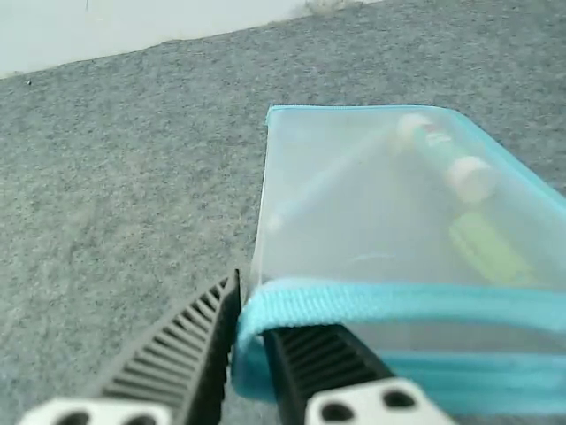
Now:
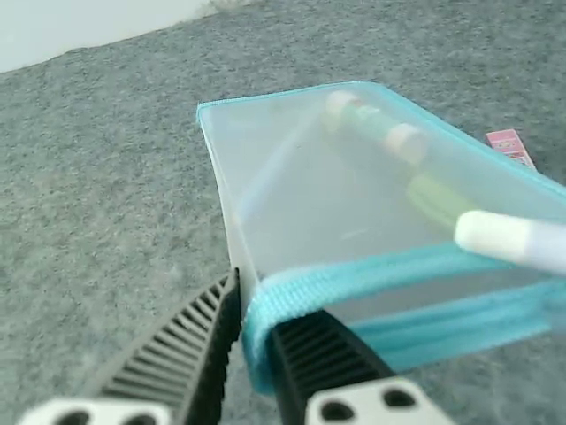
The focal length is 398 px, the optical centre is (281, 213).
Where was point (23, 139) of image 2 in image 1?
[118, 120]
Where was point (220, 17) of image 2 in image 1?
[312, 19]
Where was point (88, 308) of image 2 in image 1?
[169, 287]
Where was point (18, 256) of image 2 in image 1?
[107, 229]
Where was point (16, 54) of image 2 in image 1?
[117, 39]
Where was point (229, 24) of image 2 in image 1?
[321, 27]
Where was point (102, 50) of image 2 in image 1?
[196, 43]
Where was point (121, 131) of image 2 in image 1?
[210, 122]
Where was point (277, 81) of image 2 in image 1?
[367, 88]
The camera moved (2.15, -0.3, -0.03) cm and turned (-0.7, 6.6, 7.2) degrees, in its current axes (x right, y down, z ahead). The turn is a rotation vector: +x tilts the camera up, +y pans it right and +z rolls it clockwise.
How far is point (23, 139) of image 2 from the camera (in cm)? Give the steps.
Match in image 1: (118, 120)
Lens distortion: small
Corrected for the turn = (118, 120) rotated by (0.7, -6.6, -7.2) degrees = (49, 135)
Parallax in x = 49 − 23 = 26 px
Pixels from centre = 49 − 281 = -232 px
Depth = (focal length × move right − pixels from centre × move ahead) ÷ parallax = (398 × 2.15 − (-232) × (-0.03)) ÷ 26 = (855.7 − 6.96) ÷ 26 = 848.74 ÷ 26 = 32.6 cm
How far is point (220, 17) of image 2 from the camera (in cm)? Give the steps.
Match in image 1: (312, 19)
Lens distortion: small
Corrected for the turn = (312, 19) rotated by (0.7, -6.6, -7.2) degrees = (241, 13)
Parallax in x = 241 − 220 = 21 px
Pixels from centre = 241 − 281 = -40 px
Depth = (focal length × move right − pixels from centre × move ahead) ÷ parallax = (398 × 2.15 − (-40) × (-0.03)) ÷ 21 = (855.7 − 1.2) ÷ 21 = 854.5 ÷ 21 = 40.7 cm
